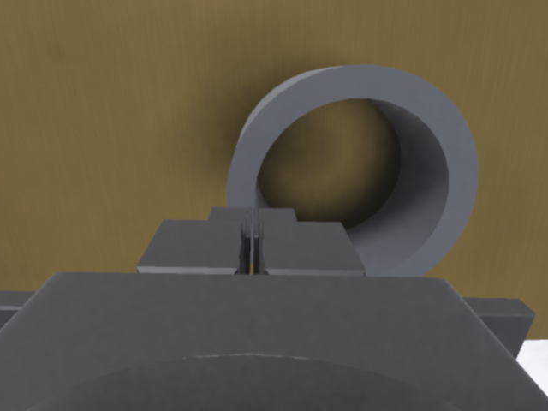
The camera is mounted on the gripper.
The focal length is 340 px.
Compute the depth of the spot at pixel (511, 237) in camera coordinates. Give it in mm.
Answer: 200
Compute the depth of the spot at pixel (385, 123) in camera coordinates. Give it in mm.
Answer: 175
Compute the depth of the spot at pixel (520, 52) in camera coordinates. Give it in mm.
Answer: 166
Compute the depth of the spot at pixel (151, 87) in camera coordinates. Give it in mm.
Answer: 164
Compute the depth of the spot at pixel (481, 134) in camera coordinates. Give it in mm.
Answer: 179
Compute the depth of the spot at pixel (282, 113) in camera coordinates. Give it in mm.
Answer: 124
